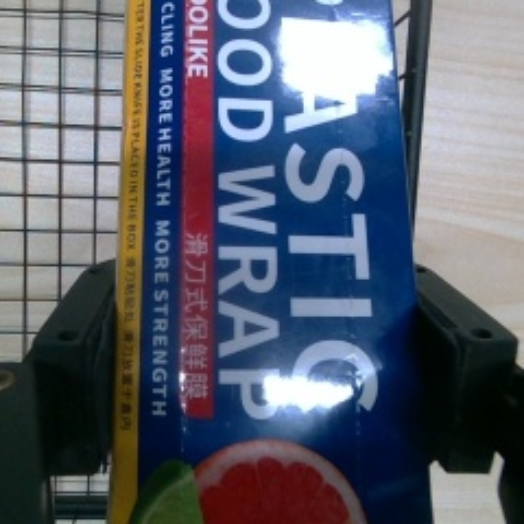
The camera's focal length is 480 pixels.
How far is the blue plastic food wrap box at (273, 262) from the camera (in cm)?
7.8
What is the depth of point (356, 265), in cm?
7.6
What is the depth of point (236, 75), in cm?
7.9
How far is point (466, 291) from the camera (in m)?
0.190
